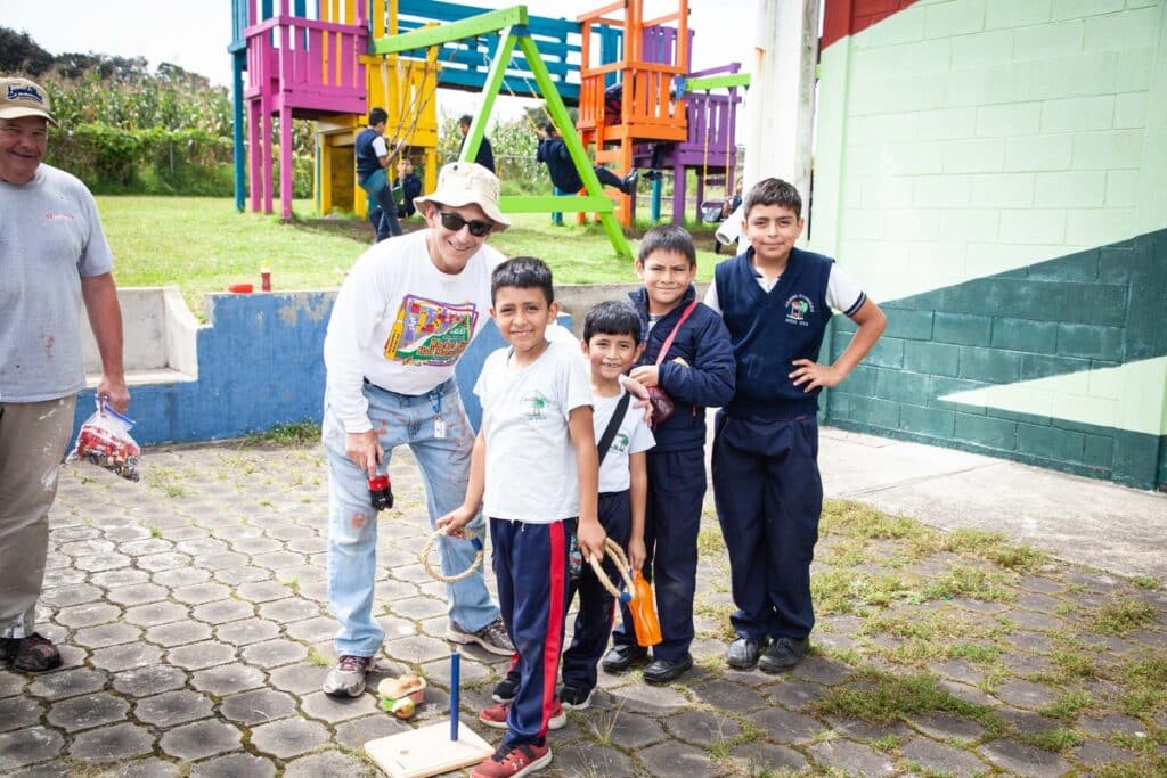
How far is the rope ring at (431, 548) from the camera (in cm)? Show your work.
Edge pixels: (418, 558), (484, 558)
Actual size ≈ 22.4 cm
Size in pixels = 484 - 418 = 66 px
Focal length ≈ 1000 px
Depth = focal length * actual size / size in pixels = 1000 * 22.4 / 66 = 339.4 cm
